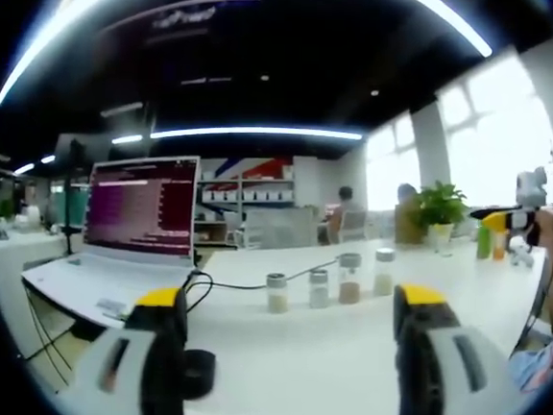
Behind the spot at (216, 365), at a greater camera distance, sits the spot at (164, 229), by 0.155 meters.
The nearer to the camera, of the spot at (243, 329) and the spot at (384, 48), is the spot at (243, 329).
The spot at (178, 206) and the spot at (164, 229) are 0.059 meters apart.
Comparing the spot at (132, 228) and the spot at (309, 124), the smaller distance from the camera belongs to the spot at (132, 228).
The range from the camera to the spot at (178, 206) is 0.401 meters.
